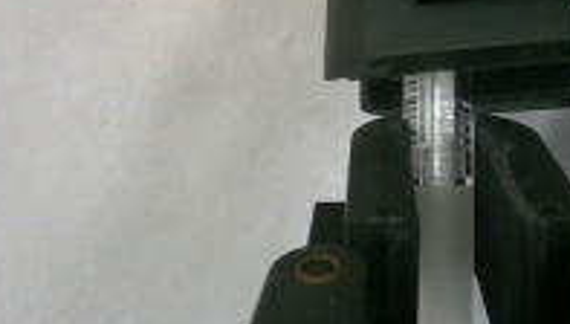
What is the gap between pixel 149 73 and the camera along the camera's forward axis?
163mm

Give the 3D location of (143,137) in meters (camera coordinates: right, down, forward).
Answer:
(-0.034, -0.006, 0.163)

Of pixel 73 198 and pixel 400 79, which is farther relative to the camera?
pixel 73 198

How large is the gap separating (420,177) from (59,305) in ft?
0.356

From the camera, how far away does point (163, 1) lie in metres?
0.163

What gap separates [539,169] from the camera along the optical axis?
80 mm

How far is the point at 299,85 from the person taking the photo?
0.161 m

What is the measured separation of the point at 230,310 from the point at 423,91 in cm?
9.2

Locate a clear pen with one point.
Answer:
(441, 148)

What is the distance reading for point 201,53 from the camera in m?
0.162

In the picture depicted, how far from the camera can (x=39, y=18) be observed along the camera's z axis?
0.165m

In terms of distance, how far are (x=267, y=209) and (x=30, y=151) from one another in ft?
0.194

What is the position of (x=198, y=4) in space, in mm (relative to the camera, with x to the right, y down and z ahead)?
(-21, -40, 163)

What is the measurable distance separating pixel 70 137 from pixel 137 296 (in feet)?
0.138

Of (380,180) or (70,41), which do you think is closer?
(380,180)

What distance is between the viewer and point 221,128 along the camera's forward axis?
6.37 inches

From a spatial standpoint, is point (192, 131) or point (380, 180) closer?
point (380, 180)

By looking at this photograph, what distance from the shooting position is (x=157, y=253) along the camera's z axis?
0.162 meters
